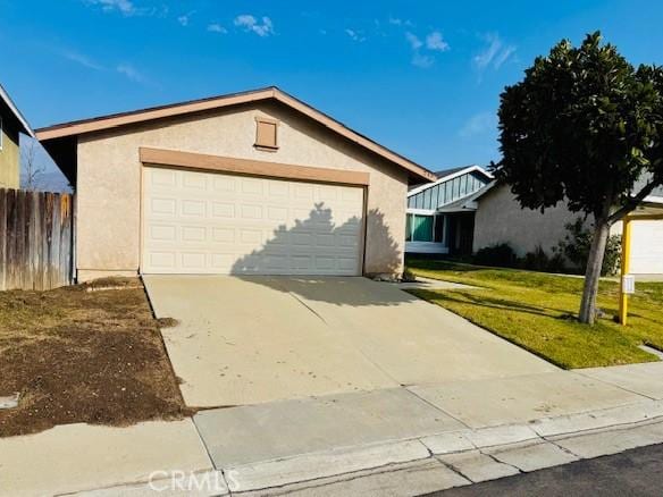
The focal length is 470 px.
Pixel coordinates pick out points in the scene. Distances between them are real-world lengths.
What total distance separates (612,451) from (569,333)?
4.33m

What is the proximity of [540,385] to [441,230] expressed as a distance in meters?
23.5

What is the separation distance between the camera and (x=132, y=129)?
9.89 metres

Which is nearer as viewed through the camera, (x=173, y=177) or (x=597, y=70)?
(x=597, y=70)

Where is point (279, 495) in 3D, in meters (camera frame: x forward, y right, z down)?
(3.22, -0.35, 1.70)

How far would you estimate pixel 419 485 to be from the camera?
3.41m

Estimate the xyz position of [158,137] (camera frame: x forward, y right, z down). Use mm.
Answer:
(10097, -3711, -2377)

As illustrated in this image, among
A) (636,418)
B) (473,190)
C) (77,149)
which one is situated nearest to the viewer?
(636,418)

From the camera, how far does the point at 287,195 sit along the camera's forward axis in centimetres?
1121

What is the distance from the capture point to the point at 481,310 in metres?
9.16

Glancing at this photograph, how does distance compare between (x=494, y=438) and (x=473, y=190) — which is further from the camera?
(x=473, y=190)

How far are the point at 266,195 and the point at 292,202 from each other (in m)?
0.65

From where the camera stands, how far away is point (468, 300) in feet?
33.2

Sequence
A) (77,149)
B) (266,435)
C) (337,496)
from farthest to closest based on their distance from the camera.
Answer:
1. (77,149)
2. (266,435)
3. (337,496)

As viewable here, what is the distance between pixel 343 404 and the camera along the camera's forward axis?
482cm

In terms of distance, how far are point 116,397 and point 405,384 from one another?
3.12 meters

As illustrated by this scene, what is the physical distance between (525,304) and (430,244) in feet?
59.1

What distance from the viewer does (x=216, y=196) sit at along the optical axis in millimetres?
10543

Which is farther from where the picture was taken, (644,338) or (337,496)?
(644,338)

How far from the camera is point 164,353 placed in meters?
5.81

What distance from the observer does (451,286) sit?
12068 mm

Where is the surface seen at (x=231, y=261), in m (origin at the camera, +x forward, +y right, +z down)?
(10.76, -2.30, 0.30)

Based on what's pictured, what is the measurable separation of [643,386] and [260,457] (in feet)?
16.6
